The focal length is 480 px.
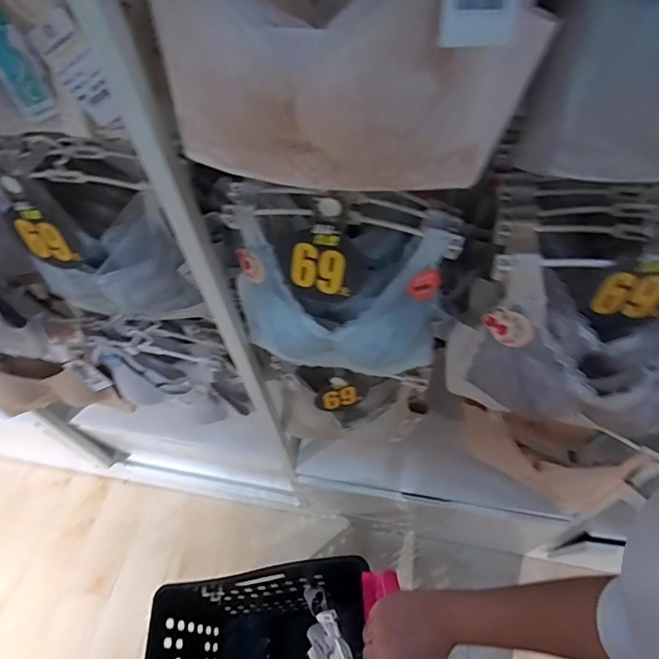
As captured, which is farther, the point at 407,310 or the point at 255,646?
the point at 255,646

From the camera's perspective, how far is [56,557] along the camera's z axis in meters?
1.49

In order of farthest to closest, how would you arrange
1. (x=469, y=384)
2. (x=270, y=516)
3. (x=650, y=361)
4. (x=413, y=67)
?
(x=270, y=516)
(x=469, y=384)
(x=650, y=361)
(x=413, y=67)

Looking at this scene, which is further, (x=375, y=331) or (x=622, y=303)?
(x=375, y=331)

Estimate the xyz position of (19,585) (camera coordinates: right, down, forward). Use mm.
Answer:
(-932, 770, 1447)

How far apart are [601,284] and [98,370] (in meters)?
0.87

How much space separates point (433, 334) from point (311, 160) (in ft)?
1.21

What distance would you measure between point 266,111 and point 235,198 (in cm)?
25.2

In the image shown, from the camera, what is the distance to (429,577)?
1298 millimetres

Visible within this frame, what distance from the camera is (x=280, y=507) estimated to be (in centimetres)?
146.1

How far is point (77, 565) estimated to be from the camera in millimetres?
1467

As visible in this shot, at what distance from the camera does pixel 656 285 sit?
0.45 metres

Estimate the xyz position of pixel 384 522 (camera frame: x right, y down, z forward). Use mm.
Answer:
(159, 561, 1402)

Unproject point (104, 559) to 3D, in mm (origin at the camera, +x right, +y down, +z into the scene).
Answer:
(-690, 705, 1474)

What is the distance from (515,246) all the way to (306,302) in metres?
0.27

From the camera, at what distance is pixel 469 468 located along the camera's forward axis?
1.09 metres

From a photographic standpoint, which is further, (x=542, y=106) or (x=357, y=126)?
(x=542, y=106)

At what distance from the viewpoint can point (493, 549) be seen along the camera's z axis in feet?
4.52

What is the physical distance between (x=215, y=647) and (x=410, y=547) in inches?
22.58

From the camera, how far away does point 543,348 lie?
1.666ft

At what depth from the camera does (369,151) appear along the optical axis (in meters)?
0.34

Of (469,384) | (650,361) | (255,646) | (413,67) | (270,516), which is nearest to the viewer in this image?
(413,67)

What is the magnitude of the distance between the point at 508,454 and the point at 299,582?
0.51 meters
